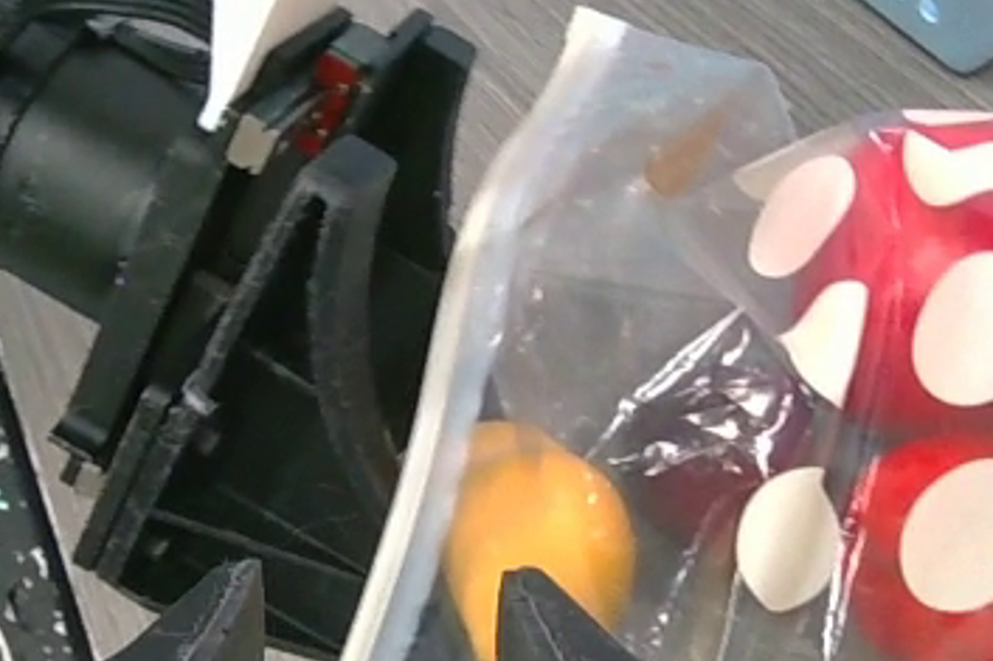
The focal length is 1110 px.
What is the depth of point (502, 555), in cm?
22.4
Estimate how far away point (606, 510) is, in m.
0.230
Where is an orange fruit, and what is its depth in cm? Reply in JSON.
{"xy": [535, 510], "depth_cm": 22.8}
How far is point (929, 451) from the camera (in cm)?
19.6
